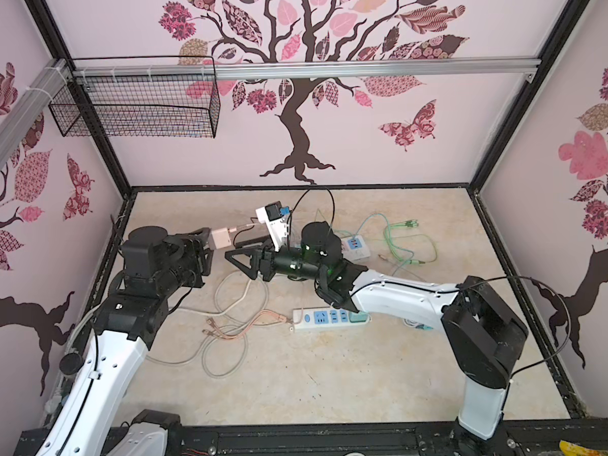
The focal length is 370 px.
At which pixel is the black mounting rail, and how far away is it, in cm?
(415, 449), 76.0 cm
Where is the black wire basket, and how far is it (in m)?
(172, 96), 0.968 m
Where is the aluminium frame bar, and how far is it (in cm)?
(44, 88), 81.1 cm
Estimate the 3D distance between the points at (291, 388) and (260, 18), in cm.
85.9
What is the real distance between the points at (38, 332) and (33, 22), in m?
0.696
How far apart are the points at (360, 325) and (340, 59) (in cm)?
67.6
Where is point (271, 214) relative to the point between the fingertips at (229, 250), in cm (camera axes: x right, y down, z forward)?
8.9, -7.4, -5.0
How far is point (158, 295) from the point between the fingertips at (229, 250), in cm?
22.6
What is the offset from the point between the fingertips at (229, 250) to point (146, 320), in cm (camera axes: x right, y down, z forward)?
-7.7, 7.8, -24.9
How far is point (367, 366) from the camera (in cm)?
87.1
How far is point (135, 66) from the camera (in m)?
0.924
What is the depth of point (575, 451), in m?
0.725
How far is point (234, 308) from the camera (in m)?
0.955
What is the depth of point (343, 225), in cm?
114.2
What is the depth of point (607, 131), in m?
0.773
